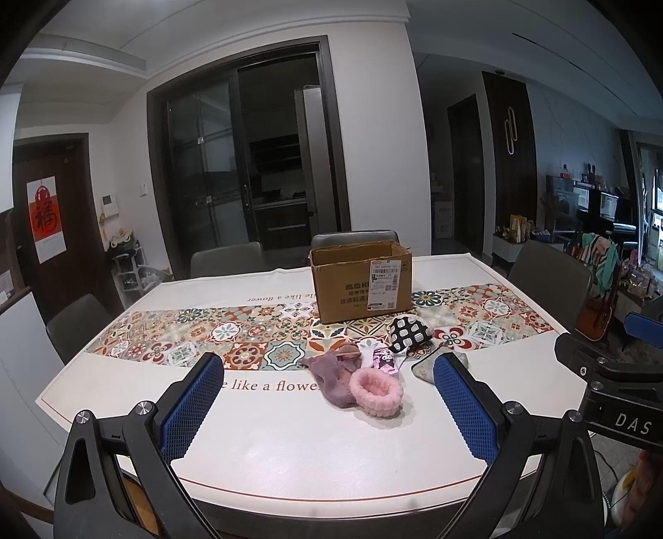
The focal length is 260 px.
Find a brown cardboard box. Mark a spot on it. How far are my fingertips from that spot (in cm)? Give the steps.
Where the fingertips would meet: at (328, 348), depth ~ 13.1 cm
Brown cardboard box: at (344, 277), depth ~ 56.3 cm
Ahead = object depth - fingertip depth = 56.3 - 13.1 = 43.2 cm
Right of the fingertips ~ 3.4 cm
Down from the fingertips ~ -4.4 cm
Total distance = sqrt(ahead**2 + right**2 + down**2) = sqrt(43.2**2 + 3.4**2 + (-4.4)**2) = 43.6 cm
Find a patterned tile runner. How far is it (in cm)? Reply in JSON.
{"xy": [268, 337], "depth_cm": 58.0}
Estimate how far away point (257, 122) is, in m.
3.14
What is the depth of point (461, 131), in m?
2.66
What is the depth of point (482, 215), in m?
2.64
